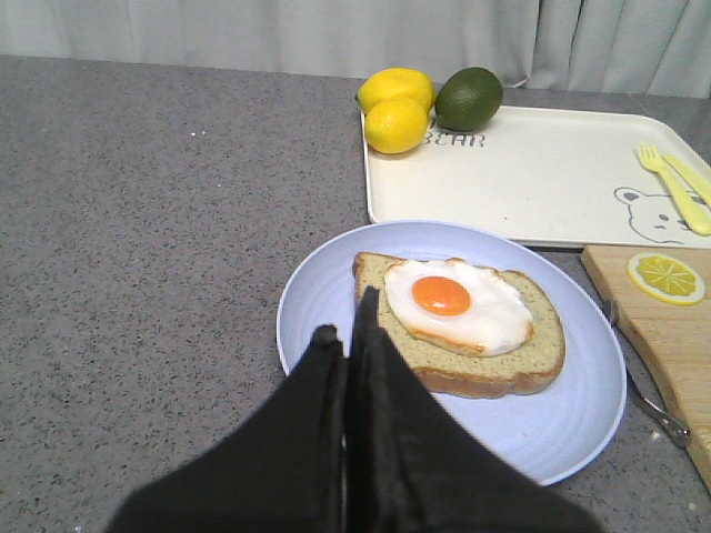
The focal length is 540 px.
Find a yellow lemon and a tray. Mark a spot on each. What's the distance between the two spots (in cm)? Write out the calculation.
Yellow lemon: pixel (396, 124), depth ≈ 54.8 cm
Tray: pixel (553, 178), depth ≈ 56.9 cm
Gap in the image plane ≈ 17.3 cm
Depth gap = 56.9 − 54.8 = 2.1 cm
Total distance = √(gap in the image plane² + depth gap²) = √(17.3² + 2.1²) = 17.4 cm
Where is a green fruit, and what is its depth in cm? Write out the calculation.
Pixel: (470, 97)
Opposite edges: (442, 126), (494, 74)
Apparent size = √((494 − 442)² + (126 − 74)²) = 74 px
Physical size ≈ 7.9 cm
Distance = focal length × physical size / apparent size = 540 × 7.9 / 74 = 57.6 cm
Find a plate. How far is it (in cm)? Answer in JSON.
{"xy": [549, 432], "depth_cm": 33.4}
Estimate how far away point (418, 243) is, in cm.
44.4
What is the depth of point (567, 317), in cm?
39.6
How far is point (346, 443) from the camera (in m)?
0.105
